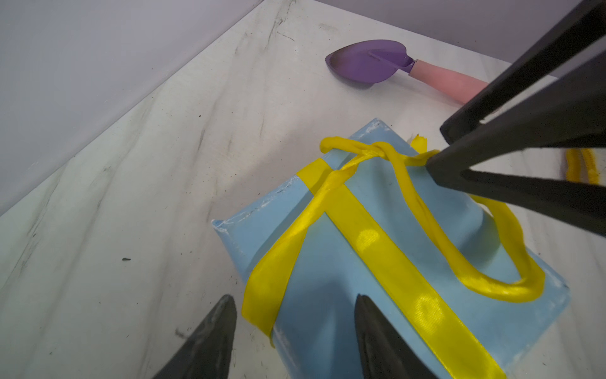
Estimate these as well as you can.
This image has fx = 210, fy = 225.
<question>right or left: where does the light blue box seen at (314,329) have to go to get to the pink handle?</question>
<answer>Right</answer>
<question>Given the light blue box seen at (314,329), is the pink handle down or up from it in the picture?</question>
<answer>Up</answer>
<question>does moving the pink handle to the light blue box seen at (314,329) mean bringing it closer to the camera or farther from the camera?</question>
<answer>Closer</answer>
